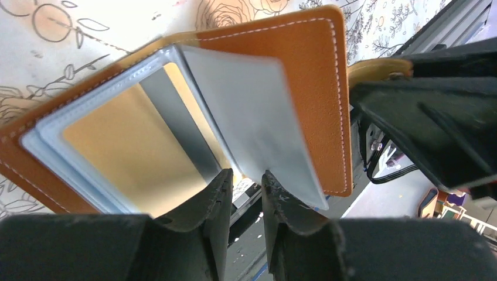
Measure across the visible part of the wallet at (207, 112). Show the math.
True size ~ 13.0 cm
Edges: (11, 122), (349, 106)
Size in pixels = sqrt((349 - 11)**2 + (122 - 106)**2) = 338 px
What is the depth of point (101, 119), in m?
0.110
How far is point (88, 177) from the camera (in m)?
0.115
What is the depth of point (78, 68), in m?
0.100
